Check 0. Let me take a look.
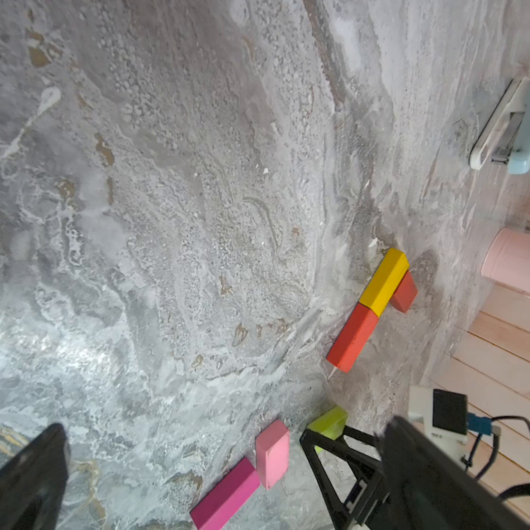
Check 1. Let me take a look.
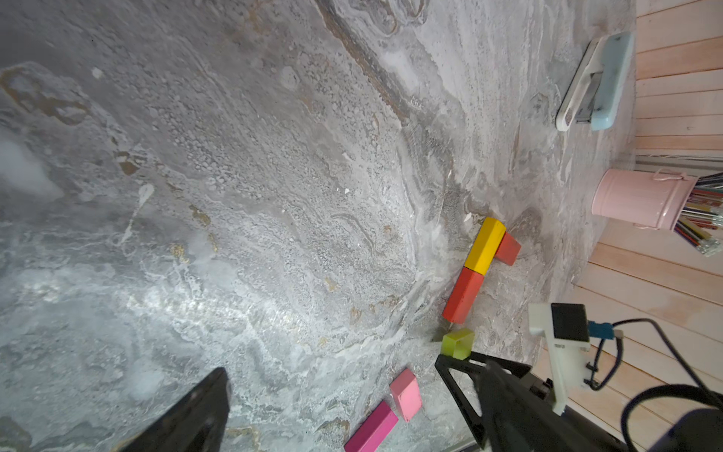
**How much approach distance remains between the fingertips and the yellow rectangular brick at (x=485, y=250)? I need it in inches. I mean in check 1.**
7 inches

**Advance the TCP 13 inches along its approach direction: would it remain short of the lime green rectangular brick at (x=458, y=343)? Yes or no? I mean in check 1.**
no

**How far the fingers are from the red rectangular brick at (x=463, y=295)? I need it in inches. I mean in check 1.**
9 inches

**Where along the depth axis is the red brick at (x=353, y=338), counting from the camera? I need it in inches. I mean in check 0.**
12 inches

